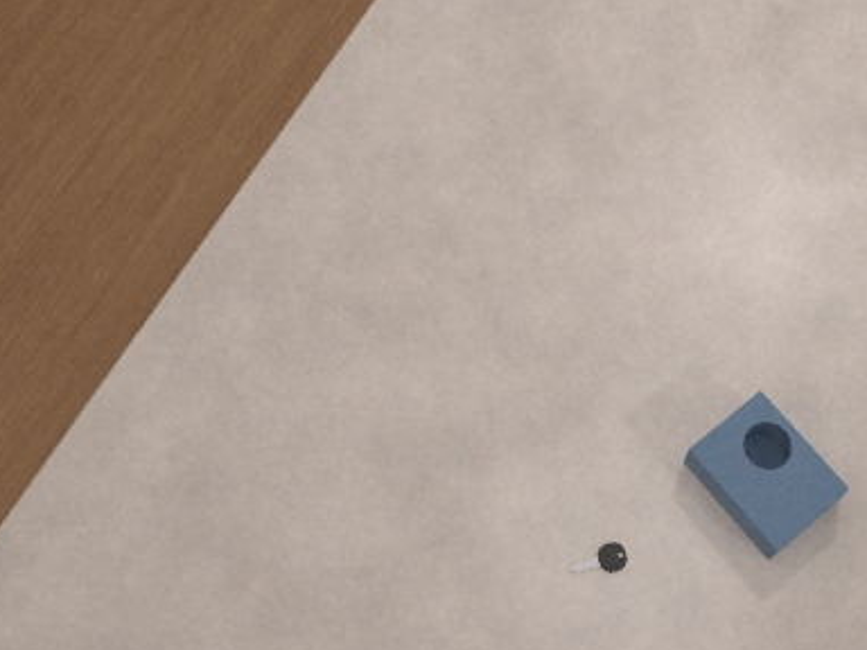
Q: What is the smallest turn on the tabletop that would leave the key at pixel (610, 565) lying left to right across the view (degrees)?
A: 15
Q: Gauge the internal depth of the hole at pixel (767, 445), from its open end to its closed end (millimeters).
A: 36
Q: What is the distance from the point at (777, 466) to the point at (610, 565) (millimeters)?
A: 144
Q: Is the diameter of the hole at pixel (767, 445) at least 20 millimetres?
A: yep
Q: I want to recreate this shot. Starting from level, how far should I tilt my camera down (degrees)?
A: 71
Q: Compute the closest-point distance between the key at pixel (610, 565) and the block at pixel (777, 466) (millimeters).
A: 75
